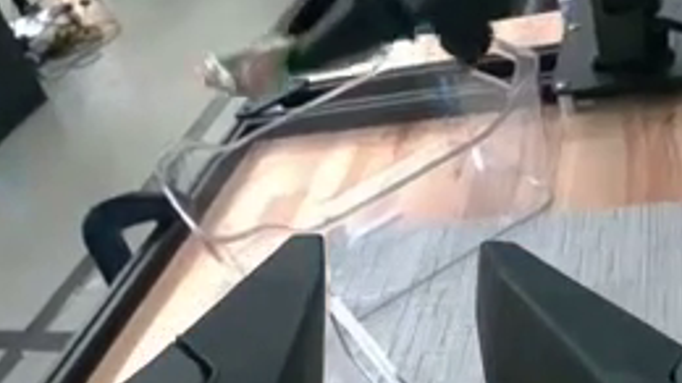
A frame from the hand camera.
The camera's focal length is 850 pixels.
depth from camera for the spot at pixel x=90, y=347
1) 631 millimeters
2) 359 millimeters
1
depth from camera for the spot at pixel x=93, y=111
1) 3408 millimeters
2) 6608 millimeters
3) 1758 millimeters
1
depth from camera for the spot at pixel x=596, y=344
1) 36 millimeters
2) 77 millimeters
2
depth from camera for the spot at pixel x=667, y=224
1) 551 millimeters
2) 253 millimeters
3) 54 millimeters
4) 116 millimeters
1
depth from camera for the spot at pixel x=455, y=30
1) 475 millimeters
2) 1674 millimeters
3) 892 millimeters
1
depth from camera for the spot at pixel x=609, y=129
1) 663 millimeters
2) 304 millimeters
1
